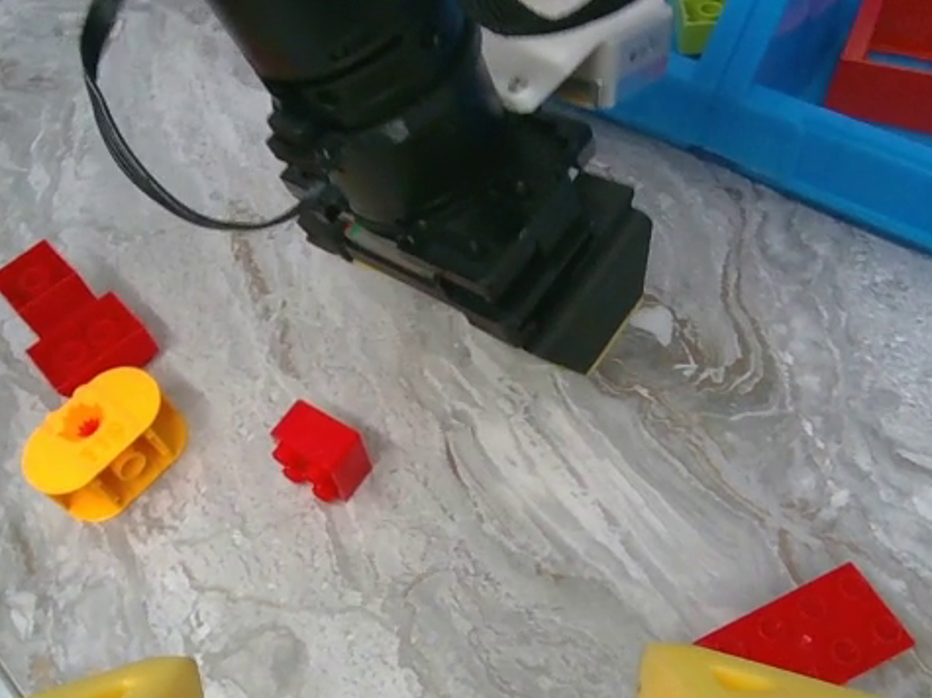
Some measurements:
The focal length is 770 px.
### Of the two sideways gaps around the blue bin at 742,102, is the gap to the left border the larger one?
yes

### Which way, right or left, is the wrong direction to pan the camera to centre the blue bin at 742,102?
left

